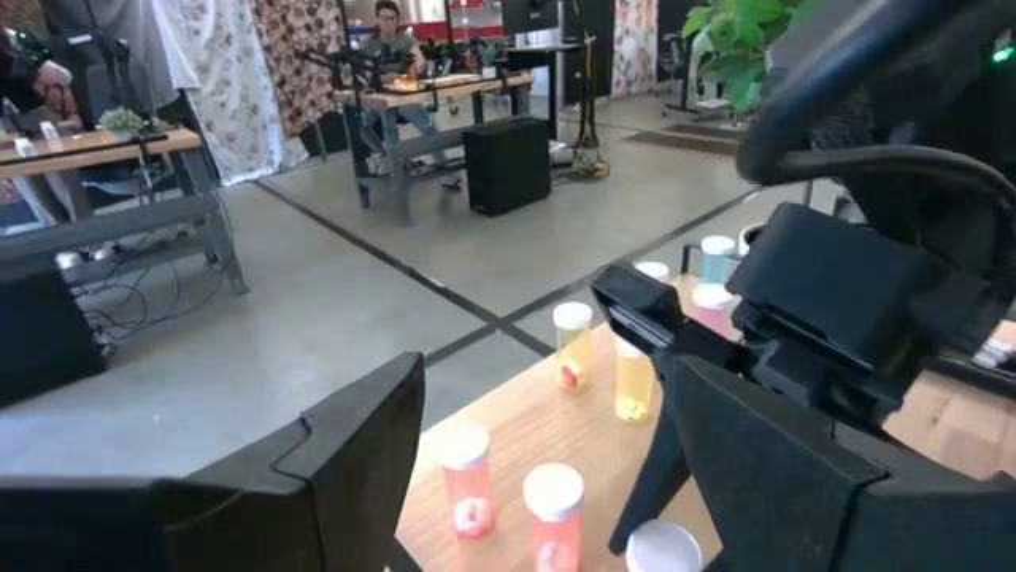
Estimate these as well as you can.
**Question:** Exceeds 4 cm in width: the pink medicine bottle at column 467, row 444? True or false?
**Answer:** false

